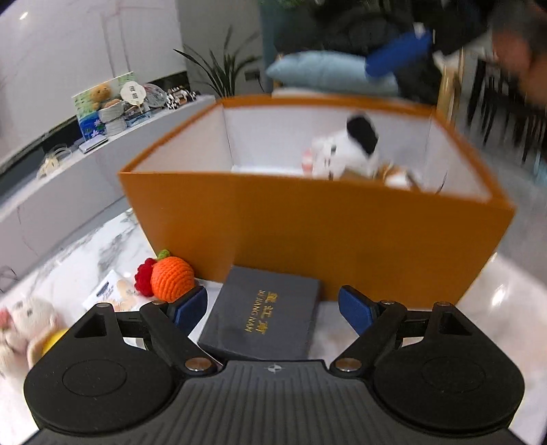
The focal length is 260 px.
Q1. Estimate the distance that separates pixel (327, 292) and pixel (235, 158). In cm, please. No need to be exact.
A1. 26 cm

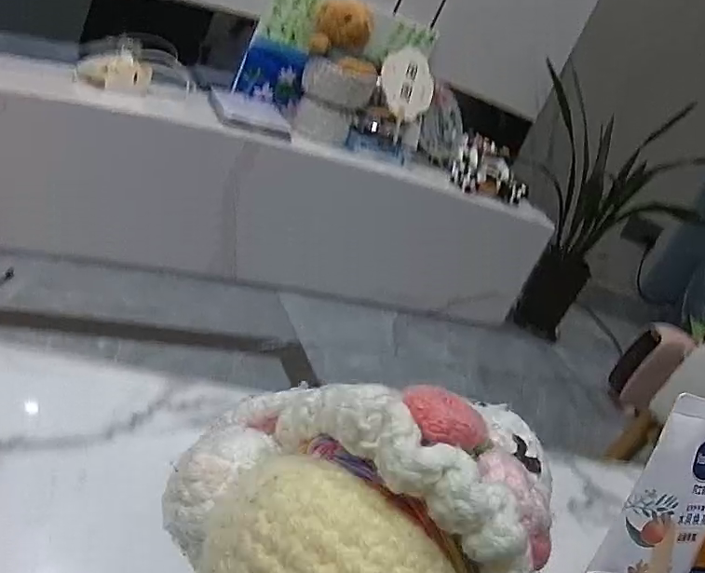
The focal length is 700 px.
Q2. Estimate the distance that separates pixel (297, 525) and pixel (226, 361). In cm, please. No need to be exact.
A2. 106 cm

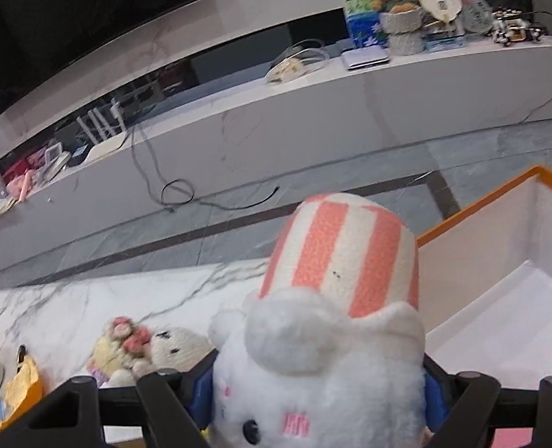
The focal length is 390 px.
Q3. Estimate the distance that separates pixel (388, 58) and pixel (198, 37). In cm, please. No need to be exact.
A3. 70 cm

